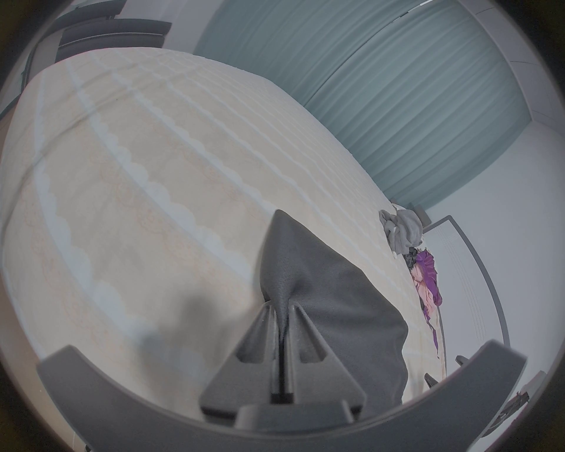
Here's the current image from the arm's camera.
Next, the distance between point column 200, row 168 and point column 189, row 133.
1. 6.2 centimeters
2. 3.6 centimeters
1
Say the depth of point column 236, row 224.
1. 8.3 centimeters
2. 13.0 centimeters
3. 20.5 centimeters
2
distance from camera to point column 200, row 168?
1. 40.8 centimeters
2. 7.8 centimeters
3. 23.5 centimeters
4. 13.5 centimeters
4
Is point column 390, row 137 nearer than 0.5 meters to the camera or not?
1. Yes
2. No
2
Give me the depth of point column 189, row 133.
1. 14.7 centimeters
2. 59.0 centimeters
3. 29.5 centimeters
1
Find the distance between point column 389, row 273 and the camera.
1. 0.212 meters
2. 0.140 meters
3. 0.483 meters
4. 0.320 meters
4
